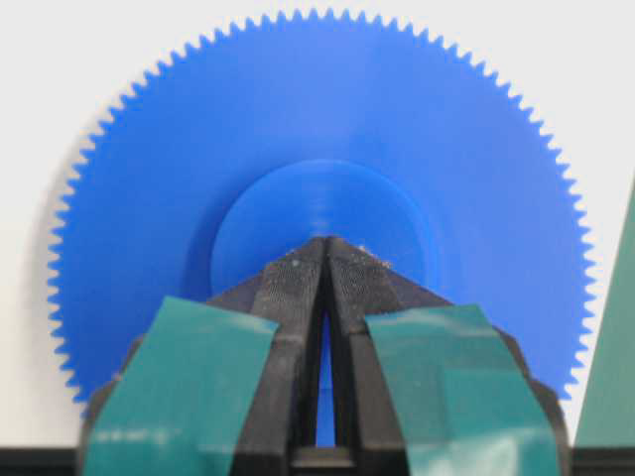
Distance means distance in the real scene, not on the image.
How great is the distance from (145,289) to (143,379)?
0.317 ft

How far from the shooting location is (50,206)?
0.564 ft

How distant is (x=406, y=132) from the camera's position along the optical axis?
167 mm

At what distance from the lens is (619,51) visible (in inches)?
7.05

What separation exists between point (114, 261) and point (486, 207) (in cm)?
9.9

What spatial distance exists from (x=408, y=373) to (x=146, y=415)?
30 millimetres

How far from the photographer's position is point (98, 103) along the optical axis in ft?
0.56

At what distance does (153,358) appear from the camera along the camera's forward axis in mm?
76

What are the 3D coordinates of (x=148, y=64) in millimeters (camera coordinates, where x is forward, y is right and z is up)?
(172, -43, 46)

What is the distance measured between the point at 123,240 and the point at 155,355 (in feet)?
0.31

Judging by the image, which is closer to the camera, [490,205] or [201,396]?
[201,396]

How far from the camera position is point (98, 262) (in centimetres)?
16.5

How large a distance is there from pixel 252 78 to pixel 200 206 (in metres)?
0.04

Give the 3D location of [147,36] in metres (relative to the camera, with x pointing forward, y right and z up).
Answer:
(0.170, -0.043, 0.053)

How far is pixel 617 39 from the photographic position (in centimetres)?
17.9

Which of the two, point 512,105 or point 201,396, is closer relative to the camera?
point 201,396

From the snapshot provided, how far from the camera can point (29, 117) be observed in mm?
169

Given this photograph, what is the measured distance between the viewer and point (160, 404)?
68 mm

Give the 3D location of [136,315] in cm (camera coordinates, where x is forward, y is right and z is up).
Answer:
(16.6, -4.5, -2.2)

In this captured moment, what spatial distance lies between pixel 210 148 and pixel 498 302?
0.09 meters

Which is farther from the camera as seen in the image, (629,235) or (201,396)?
(629,235)
